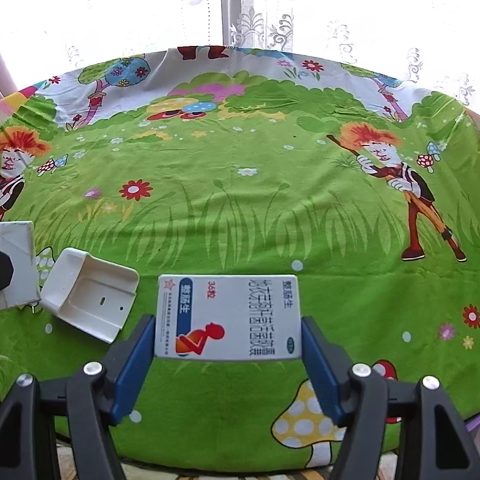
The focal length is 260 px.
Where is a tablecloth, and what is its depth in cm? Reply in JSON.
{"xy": [266, 201], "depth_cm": 25.1}
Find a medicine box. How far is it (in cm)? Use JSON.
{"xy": [229, 317], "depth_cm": 11.0}
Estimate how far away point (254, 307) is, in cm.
11.2
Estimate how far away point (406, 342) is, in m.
0.169
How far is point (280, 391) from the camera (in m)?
0.160
